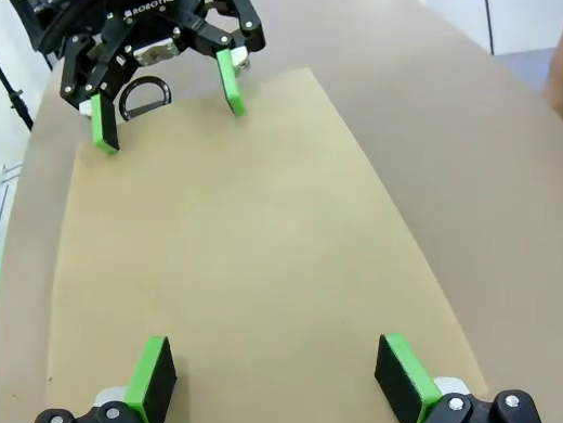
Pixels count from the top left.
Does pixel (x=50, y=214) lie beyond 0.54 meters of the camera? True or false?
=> false
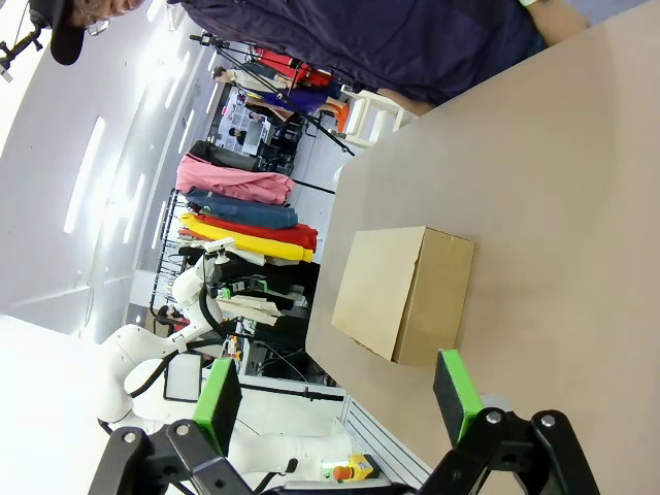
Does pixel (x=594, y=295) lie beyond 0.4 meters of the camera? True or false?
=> false
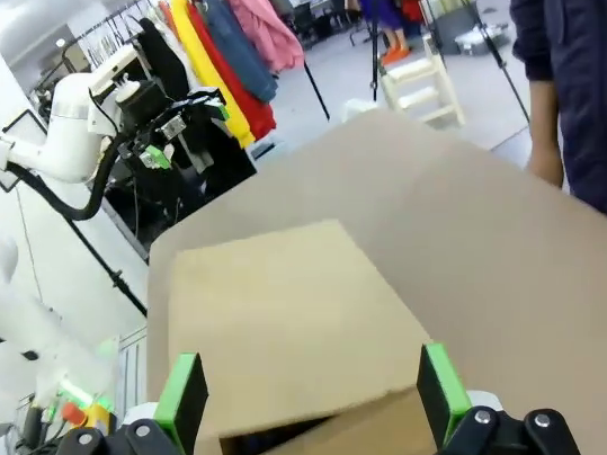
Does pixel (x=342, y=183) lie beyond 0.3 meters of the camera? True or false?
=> true
